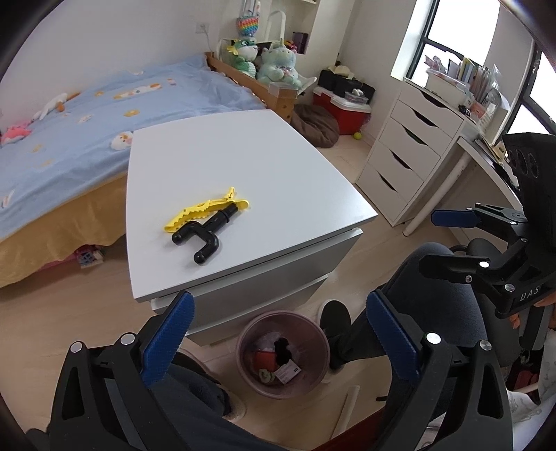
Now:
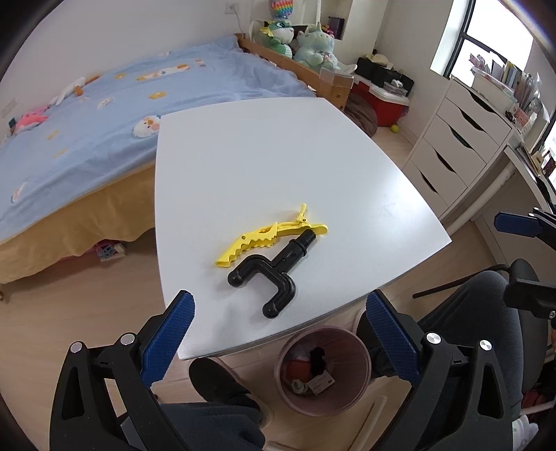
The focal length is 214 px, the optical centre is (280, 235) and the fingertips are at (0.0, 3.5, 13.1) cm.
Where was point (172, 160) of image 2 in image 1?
[140, 165]
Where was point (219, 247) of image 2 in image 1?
[169, 219]
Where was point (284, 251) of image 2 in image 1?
[212, 218]
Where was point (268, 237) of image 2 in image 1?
[202, 209]
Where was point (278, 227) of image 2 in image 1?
[210, 202]
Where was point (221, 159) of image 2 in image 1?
[176, 162]
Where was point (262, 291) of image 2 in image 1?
[196, 246]
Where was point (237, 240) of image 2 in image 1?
[180, 213]
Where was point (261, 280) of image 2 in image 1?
[195, 240]
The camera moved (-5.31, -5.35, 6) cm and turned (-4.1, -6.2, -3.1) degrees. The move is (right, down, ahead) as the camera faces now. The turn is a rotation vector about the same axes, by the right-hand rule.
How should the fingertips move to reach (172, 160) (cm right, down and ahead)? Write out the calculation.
Match in image 1: (140, 165)
Lens distortion: too large to triangulate
Estimated depth: about 24.1 cm
Right of the camera: about -14.0 cm
Down from the camera: about -9.8 cm
Offset = (right, down, depth) - fingertips = (-14.0, -9.8, 24.1) - (0.0, 3.5, 13.1) = (-14.0, -13.3, 11.0) cm
Is that point where the fingertips would close? no
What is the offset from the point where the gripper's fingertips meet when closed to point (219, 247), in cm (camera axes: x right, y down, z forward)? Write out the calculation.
Match in image 1: (169, 219)
Lens distortion: large, but it has little effect on this depth
With the camera's turn undone = (169, 219) rotated by (4.1, 6.2, 3.1) degrees = (197, 199)
Disparity in y = 199 - 247 = -48 px
Pixels from centre = 199 - 235 = -36 px
Depth = (focal length * move down - pixels from centre * move ahead) / disparity = (214 * (-5.35) - (-36) * 6) / (-48) = (-1144.9 - (-216)) / (-48) = -928.9 / (-48) = 19.4 cm
Right of the camera = (x - centre x) * depth / focal length = (219 - 280) * 19.4 / 214 = -5.5 cm
Down from the camera = (y - centre y) * depth / focal length = (247 - 235) * 19.4 / 214 = 1.1 cm
Offset = (right, down, depth) - fingertips = (-5.5, 1.1, 19.4) - (0.0, 3.5, 13.1) = (-5.5, -2.4, 6.3) cm
Is that point where the fingertips would close? no
